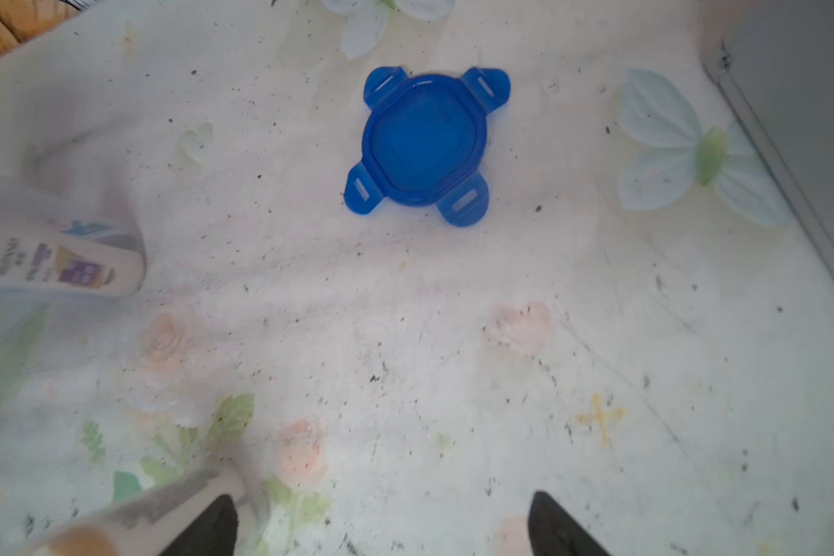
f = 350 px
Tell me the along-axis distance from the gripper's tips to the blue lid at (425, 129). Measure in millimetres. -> 209 millimetres.
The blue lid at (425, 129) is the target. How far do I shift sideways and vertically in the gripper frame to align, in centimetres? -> 3.0 centimetres to the right; 8.5 centimetres up.
